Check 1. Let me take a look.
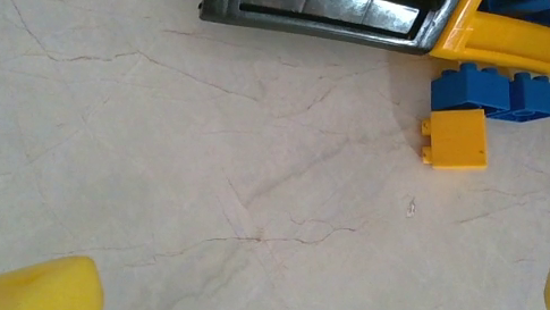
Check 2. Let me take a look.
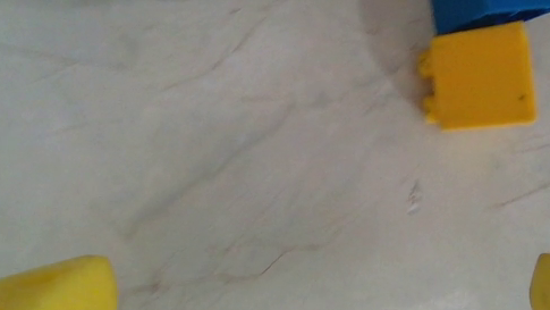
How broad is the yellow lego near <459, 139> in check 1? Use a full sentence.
The yellow lego near <459, 139> in check 1 is approximately 3.0 centimeters in width.
